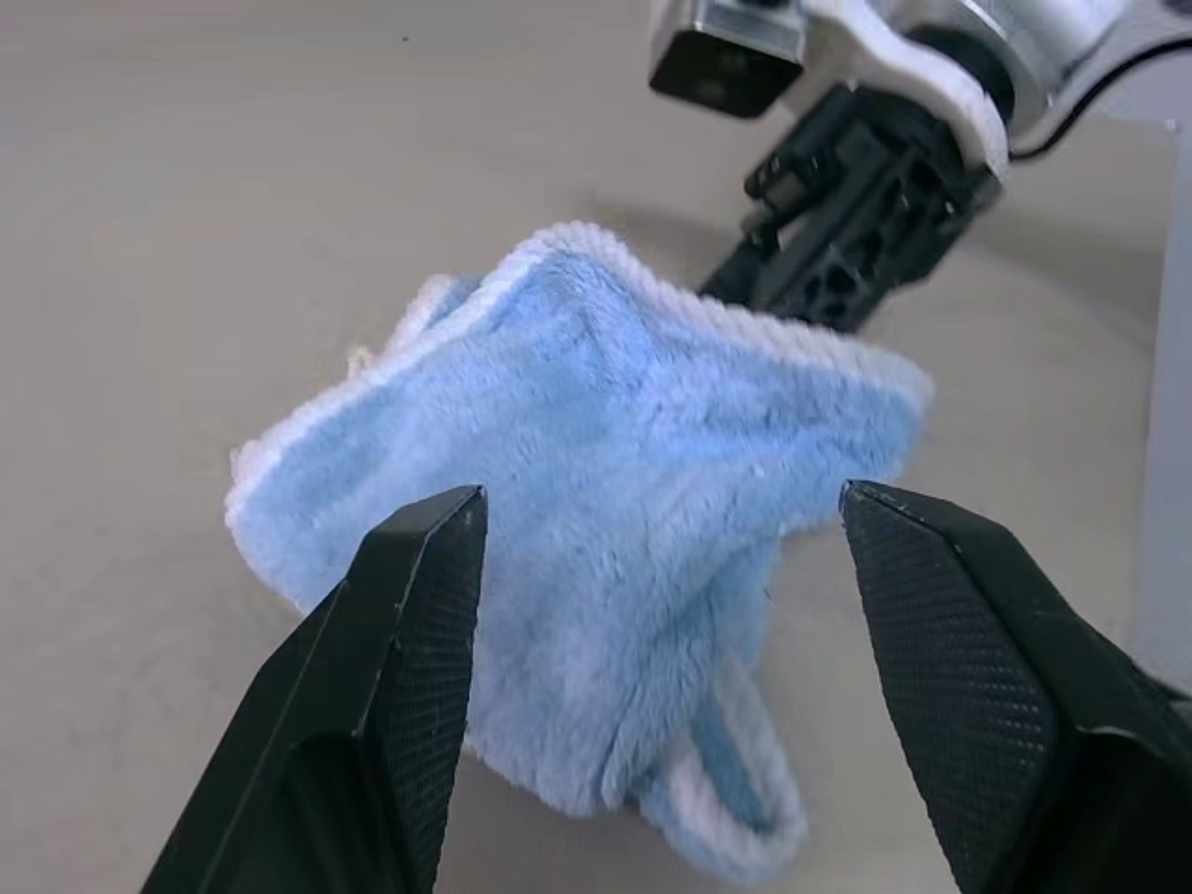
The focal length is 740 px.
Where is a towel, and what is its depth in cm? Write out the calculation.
Location: (652, 429)
Edge pixels: (475, 752), (674, 288)
Apparent span = √((674 - 475)² + (752 - 288)²) = 505 px
Actual span ≈ 10.5 cm
Distance from the camera = focal length · actual span / apparent span = 740 · 10.5 / 505 = 15.4 cm
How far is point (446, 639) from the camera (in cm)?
8.2
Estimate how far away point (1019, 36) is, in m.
0.21
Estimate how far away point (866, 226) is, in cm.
18.5
